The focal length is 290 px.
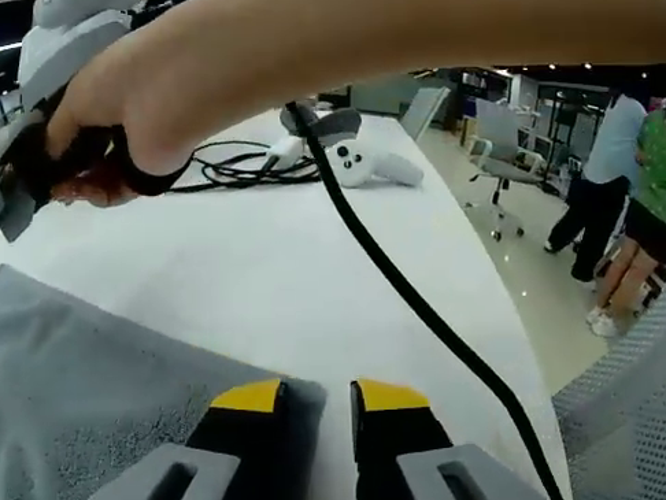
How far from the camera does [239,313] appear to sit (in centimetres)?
16.6

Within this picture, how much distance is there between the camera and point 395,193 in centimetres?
36.6

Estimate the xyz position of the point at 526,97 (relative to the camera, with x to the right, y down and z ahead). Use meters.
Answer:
(4.474, -3.491, 4.889)

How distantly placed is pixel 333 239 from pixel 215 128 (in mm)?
174

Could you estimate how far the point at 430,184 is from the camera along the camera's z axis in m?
0.42

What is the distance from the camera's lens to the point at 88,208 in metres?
0.28

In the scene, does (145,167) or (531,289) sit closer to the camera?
(145,167)

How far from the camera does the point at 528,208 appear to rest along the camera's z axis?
9.605 feet

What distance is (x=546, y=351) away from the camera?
119.0cm

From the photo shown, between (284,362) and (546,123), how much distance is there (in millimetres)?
6992

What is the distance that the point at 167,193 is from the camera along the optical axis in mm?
322

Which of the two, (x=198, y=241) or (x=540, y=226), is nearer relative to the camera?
(x=198, y=241)

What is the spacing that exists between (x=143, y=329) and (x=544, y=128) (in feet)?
23.02

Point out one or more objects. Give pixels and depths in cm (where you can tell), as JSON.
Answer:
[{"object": "white controller", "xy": [367, 166], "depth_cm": 35.9}, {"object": "grey towel", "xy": [52, 396]}, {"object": "white table", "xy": [258, 273], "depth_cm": 20.2}, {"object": "black cable", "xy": [436, 328]}]

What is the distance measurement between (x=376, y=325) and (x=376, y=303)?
0.066ft

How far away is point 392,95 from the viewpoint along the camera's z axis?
5.30 m

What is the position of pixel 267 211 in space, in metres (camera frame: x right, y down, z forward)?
(-0.067, -0.039, 0.291)

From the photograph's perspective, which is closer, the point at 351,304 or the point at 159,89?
the point at 159,89
